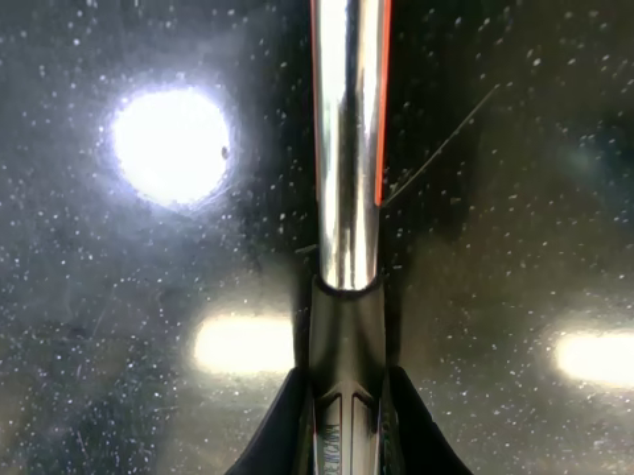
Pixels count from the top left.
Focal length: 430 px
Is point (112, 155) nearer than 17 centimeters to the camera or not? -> Yes
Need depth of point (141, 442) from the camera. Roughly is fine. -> Approximately 12 centimeters.
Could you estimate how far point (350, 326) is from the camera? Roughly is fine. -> Close to 8 centimeters.
